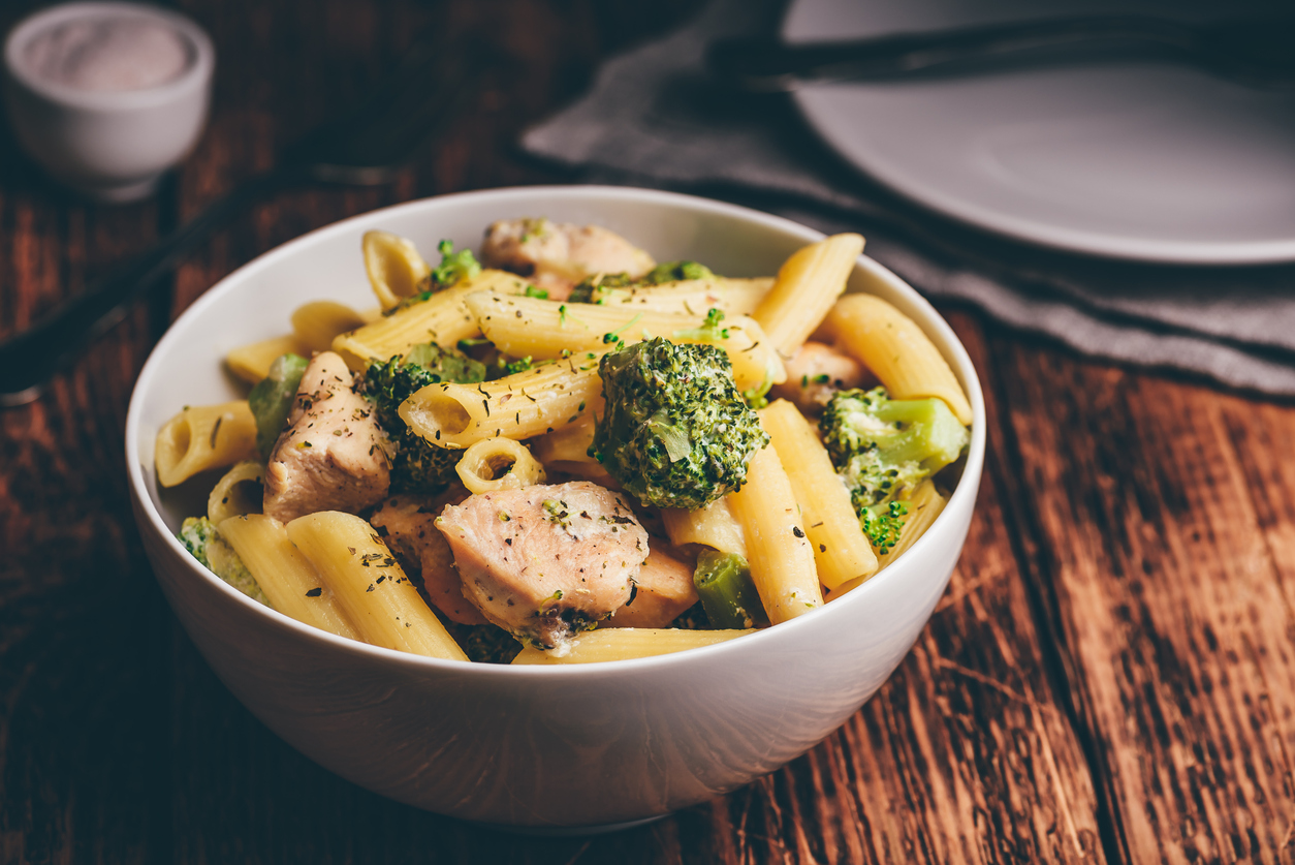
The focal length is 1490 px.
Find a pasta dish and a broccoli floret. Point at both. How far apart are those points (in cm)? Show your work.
Pasta dish: at (570, 446), depth ≈ 26.6 cm
Broccoli floret: at (673, 424), depth ≈ 24.4 cm
Gap in the image plane ≈ 1.9 cm
Depth gap = 26.6 - 24.4 = 2.2 cm
Straight-line distance = sqrt(gap in the image plane^2 + depth gap^2) = sqrt(1.9^2 + 2.2^2) = 2.9 cm
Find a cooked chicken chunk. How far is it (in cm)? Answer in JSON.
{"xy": [545, 556], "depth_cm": 24.5}
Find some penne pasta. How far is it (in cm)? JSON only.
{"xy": [623, 325], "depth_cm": 27.7}
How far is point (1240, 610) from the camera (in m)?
0.330
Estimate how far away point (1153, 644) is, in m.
0.321
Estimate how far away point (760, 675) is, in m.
0.231
